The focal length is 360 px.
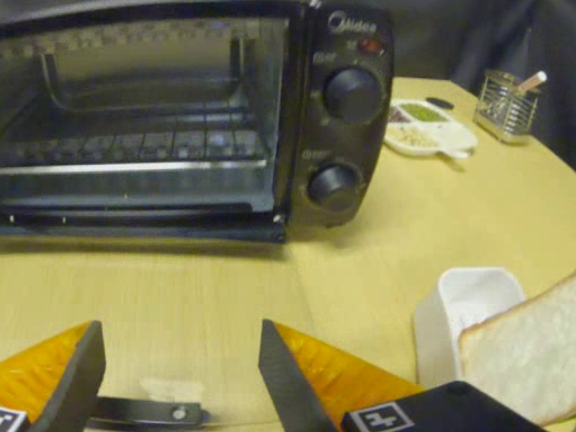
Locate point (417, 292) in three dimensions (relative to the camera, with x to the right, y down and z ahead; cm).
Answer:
(10.6, 7.0, 27.6)

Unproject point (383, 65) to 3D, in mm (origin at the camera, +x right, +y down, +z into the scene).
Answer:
(64, -102, 202)

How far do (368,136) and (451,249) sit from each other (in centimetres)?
15.9

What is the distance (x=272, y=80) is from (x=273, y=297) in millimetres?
173

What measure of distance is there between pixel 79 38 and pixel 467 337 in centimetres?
33.0

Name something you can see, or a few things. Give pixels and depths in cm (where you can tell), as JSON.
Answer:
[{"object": "toaster oven", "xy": [150, 115]}, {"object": "shallow white divided dish", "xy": [427, 128], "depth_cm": 49.0}, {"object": "small white tub", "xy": [466, 304], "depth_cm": 24.0}, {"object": "wire mesh holder", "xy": [505, 107]}]

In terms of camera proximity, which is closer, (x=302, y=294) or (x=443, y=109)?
(x=302, y=294)

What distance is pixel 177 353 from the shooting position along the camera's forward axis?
217mm

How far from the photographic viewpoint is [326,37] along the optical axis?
184 mm

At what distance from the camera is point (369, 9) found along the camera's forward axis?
176 millimetres

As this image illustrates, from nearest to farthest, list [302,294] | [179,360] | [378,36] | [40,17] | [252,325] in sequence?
[40,17]
[378,36]
[179,360]
[252,325]
[302,294]

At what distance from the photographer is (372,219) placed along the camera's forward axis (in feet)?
1.122

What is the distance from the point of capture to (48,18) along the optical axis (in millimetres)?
140

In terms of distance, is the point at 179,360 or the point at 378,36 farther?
the point at 179,360

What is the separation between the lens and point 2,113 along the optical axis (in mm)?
241

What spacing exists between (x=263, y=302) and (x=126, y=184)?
14.6 centimetres

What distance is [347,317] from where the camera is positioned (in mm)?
254

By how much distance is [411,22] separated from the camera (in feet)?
2.037
